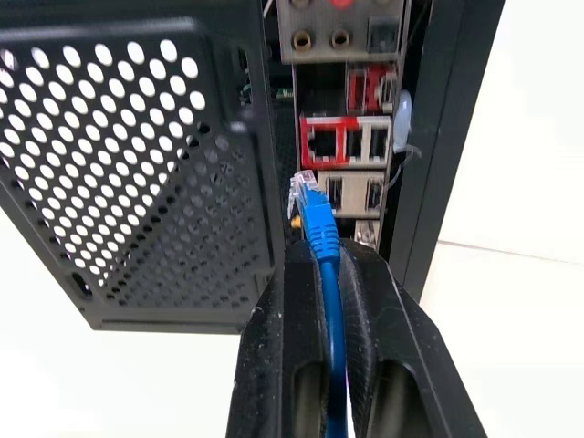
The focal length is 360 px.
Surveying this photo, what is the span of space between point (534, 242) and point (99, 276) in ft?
0.92

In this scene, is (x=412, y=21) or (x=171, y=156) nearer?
(x=412, y=21)

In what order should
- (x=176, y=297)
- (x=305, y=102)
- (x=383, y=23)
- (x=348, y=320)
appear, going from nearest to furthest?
1. (x=348, y=320)
2. (x=383, y=23)
3. (x=305, y=102)
4. (x=176, y=297)

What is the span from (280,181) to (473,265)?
0.577 feet

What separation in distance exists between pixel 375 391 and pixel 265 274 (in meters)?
0.12

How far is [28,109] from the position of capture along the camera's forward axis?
12.4 centimetres

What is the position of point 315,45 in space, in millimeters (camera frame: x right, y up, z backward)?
(8, 52, -107)

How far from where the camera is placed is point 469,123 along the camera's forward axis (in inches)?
4.67

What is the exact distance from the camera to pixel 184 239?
0.16 meters

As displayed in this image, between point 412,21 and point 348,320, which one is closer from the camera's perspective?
point 348,320

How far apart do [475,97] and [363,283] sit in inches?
3.17

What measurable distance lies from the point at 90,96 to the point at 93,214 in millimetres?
56

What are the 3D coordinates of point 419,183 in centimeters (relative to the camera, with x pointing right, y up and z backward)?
(5.0, 1.3, -13.6)

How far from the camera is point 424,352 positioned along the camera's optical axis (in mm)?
60

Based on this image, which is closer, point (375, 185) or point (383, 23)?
point (383, 23)

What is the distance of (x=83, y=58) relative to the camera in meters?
0.11

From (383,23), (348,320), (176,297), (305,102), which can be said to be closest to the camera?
(348,320)

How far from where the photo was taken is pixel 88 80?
0.381 feet

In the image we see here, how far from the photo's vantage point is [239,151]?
5.16 inches

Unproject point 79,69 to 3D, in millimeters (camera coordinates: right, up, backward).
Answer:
(-66, 47, -114)

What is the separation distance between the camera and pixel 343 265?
0.268 ft

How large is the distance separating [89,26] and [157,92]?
25 mm

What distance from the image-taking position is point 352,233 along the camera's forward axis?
0.507 feet
